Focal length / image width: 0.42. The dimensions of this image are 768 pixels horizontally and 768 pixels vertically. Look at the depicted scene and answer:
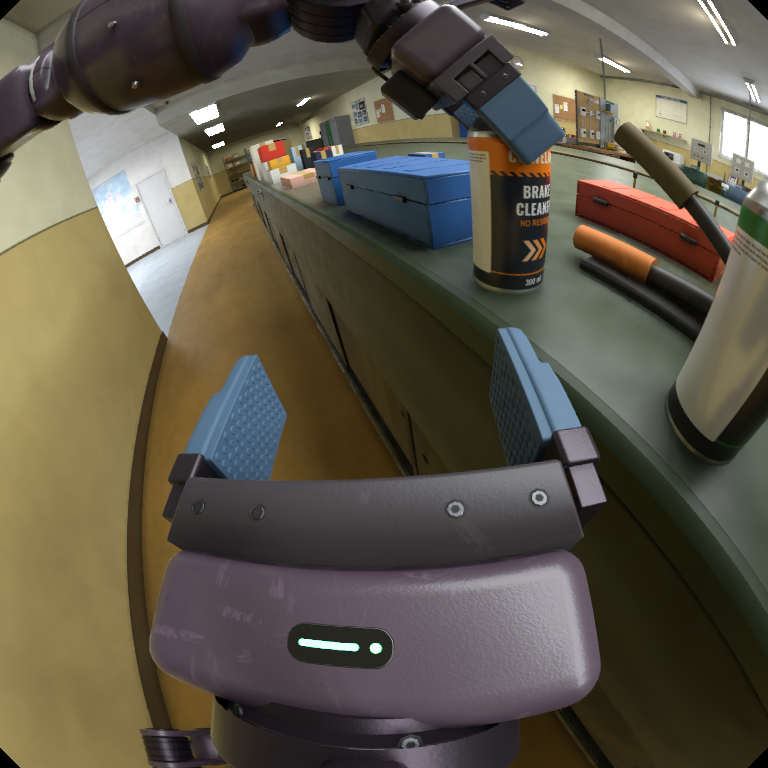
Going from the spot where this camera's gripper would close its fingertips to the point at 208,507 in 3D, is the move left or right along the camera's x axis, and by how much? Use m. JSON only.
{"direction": "left", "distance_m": 0.041}

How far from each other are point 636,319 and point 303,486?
10.66 inches

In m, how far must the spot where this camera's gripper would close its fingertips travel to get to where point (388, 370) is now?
0.449

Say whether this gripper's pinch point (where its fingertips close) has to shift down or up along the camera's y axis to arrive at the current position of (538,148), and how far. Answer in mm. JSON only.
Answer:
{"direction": "up", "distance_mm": 148}

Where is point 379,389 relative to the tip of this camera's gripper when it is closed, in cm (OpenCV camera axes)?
(-1.3, 2.1, 92.3)

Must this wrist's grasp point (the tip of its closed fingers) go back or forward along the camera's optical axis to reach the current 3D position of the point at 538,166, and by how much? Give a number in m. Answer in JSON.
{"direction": "forward", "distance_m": 0.036}

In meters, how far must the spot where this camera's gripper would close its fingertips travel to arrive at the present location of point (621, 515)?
0.176

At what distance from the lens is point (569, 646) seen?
3.4 centimetres

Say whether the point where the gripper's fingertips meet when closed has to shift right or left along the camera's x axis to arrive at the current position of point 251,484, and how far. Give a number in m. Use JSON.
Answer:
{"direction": "left", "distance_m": 0.030}

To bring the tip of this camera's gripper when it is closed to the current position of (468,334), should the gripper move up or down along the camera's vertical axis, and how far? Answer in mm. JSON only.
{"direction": "up", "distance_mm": 36}

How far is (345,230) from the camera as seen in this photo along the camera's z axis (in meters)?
0.447

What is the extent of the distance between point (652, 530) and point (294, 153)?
91.44 inches

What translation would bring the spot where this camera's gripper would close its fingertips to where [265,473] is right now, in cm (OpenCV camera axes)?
(-4.6, 3.9, -1.2)

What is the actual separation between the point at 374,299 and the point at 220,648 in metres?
0.468

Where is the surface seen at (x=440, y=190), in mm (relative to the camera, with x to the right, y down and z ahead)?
(58, -199, 283)

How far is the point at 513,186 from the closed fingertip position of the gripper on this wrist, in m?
0.170

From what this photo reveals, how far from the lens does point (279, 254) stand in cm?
299.1

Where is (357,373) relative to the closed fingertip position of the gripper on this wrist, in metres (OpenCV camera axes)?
(-0.113, -0.043, 1.253)

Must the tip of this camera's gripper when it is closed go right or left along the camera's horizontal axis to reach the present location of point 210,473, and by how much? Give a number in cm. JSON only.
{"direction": "left", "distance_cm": 5.3}

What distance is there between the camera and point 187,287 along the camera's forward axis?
310.8cm
